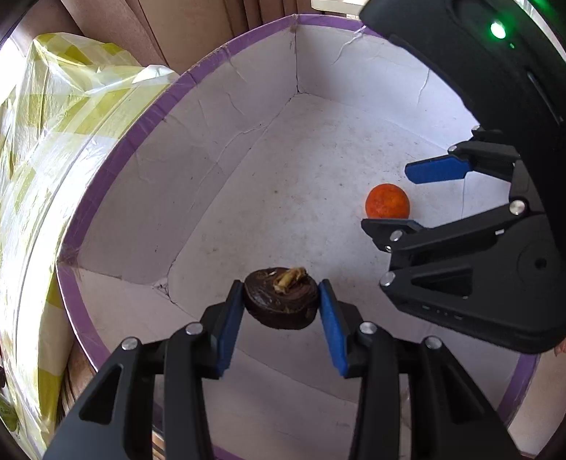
**What's the difference between how far the spot at pixel (468, 191) is and how far the dark fruit at (280, 298) is from the camera (inches)? Answer in JSON.**
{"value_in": 3.3}

**Estimate how far from the lens the spot at pixel (306, 136) is. Give it in inches. Answer in JSON.**
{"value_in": 8.8}

**the depth at the spot at pixel (470, 213) (inches)? Answer in JSON.**
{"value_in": 6.9}

**From this vantage point, how far off is the spot at pixel (362, 225) (inches)? Answer in JSON.**
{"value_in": 5.5}

**How much deeper does the spot at pixel (449, 92) sit in the image than the spot at pixel (442, 294) (inches)? Answer in JSON.**
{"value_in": 3.7}

**Please tell me the depth of the spot at pixel (185, 185) as seen from the camera. Give it in inches. Answer in JSON.**
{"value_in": 6.4}

